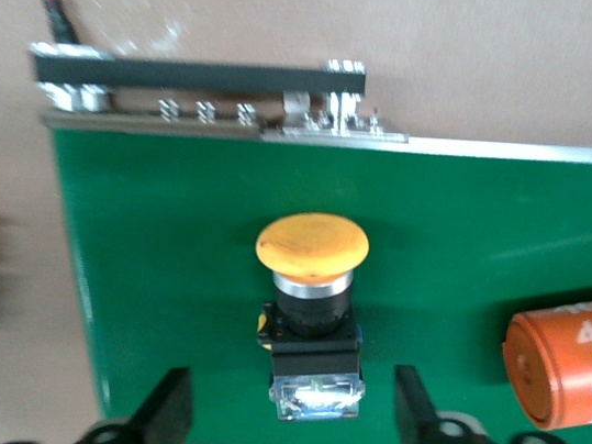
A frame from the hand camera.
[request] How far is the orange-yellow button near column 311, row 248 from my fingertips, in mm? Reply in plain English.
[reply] Distance from the claw tips to the orange-yellow button near column 311, row 248 is estimated at 54 mm.
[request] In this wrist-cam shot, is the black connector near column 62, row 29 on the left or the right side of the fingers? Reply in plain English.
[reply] Measured against the claw, the black connector near column 62, row 29 lies left.
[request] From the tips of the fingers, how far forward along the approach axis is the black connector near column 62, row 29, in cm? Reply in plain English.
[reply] Depth-wise, along the approach, the black connector near column 62, row 29 lies in front of the fingers by 4.5 cm.
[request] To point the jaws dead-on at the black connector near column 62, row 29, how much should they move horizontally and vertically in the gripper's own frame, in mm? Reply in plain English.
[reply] Aligning the claw with the black connector near column 62, row 29 in the gripper's frame takes 110 mm to the left and 148 mm up.
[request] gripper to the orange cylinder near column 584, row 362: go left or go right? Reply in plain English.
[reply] To bring the tool in line with the orange cylinder near column 584, row 362, nudge it right.
